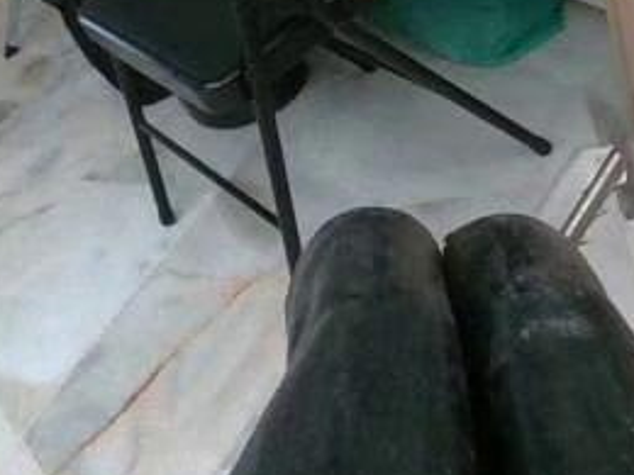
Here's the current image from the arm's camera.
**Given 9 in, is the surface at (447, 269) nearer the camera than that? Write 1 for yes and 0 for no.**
1

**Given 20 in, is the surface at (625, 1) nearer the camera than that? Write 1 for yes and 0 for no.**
0

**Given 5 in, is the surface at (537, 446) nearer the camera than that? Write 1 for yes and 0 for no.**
1

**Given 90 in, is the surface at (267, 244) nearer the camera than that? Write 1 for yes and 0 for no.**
1

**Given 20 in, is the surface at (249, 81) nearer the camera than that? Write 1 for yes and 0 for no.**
0

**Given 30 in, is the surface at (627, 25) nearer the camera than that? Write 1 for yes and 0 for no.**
0

